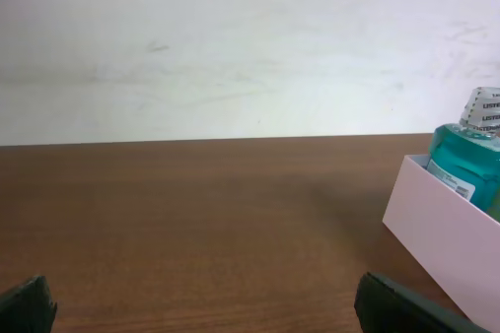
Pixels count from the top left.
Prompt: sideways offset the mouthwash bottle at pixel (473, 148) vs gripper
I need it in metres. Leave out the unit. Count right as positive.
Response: 0.238

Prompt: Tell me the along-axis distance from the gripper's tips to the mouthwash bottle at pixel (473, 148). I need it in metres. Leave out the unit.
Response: 0.195

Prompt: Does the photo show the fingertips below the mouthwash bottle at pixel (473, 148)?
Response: yes

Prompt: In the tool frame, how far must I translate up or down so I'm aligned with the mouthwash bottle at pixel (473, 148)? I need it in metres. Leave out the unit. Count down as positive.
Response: 0.028

